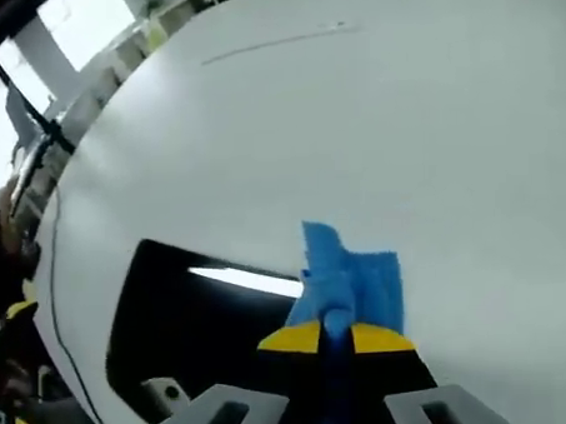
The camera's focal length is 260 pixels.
1. need distance the surface at [456, 86] to the blue cleaning cloth near [344, 280]
Reply in plain English.
The segment joining the surface at [456, 86] and the blue cleaning cloth near [344, 280] has a length of 8.6 inches.
2. So how far away from us is the blue cleaning cloth near [344, 280] in this picture? Reply in plain English.
From the lens, the blue cleaning cloth near [344, 280] is about 4.1 inches away.
3. Distance between the surface at [484, 357] and the surface at [125, 86] please
Reply in plain English.
From the surface at [484, 357] to the surface at [125, 86] it is 36.3 inches.
4. The surface at [456, 86] is how far from the camera? Reply in plain English.
Looking through the camera, the surface at [456, 86] is about 7.5 inches away.
